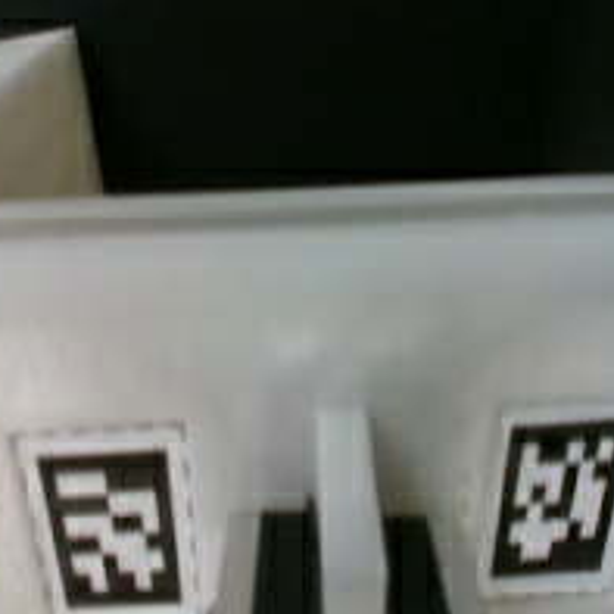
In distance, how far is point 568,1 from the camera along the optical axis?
11.0 cm

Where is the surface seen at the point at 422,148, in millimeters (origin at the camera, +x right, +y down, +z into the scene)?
(28, -22, 120)

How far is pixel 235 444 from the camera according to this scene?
72mm

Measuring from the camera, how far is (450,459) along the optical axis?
0.07 meters

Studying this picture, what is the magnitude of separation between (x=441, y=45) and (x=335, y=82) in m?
0.03

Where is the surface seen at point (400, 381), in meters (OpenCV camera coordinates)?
(0.013, 0.006, 0.069)

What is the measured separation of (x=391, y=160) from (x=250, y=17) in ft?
0.13

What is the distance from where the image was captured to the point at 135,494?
0.244 ft

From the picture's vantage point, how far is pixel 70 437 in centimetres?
7.1

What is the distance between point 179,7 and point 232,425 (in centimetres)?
6.7

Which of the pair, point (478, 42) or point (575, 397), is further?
point (478, 42)

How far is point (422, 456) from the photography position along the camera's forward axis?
0.07 meters

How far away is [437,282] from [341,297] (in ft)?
0.04

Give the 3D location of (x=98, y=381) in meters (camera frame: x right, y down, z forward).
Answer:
(-0.029, 0.006, 0.069)

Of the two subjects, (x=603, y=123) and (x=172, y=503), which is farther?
(x=603, y=123)

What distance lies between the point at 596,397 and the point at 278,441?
0.150ft

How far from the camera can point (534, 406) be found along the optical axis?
71 mm

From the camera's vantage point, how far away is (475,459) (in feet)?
0.24

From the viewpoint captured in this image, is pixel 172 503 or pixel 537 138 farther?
pixel 537 138

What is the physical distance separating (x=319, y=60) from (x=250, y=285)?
6.1 centimetres

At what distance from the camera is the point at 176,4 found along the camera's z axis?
114 millimetres
